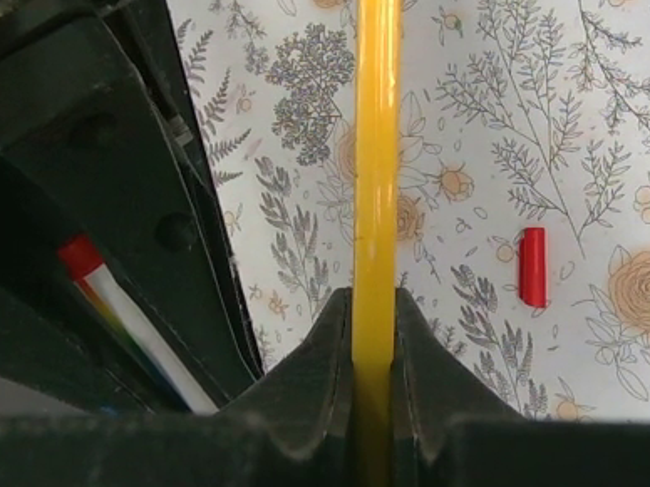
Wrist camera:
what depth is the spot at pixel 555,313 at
339mm
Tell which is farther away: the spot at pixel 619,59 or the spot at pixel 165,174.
The spot at pixel 619,59
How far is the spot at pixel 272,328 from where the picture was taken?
418mm
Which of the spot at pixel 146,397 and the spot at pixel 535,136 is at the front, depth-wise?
The spot at pixel 146,397
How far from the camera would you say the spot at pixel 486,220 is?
354mm
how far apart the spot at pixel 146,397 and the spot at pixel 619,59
282mm
